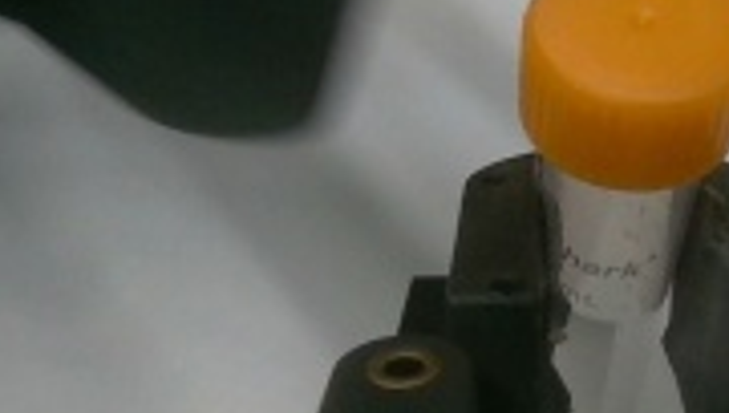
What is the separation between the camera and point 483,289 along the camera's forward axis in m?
0.073

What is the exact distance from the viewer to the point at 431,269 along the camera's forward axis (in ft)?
0.787

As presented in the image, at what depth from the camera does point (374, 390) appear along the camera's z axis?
0.067 m

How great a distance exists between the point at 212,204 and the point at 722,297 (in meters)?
0.203

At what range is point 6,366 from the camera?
240 millimetres

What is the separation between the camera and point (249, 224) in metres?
0.258

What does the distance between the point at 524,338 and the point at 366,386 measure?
0.045 ft

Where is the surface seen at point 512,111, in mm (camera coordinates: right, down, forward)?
(46, -30, 271)

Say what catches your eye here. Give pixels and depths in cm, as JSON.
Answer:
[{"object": "orange-capped tube", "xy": [621, 135], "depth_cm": 5.9}]

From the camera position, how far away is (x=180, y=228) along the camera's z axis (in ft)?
0.854

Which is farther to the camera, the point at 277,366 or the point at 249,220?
the point at 249,220

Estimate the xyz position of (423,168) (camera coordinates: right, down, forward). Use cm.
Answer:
(1.8, -1.1, 26.2)

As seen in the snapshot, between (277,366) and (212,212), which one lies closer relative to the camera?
(277,366)

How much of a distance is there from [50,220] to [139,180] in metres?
0.026

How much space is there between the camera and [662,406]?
0.206 meters

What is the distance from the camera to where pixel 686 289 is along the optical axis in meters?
0.085

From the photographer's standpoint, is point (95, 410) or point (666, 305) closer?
point (666, 305)

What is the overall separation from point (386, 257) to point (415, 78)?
0.069 metres
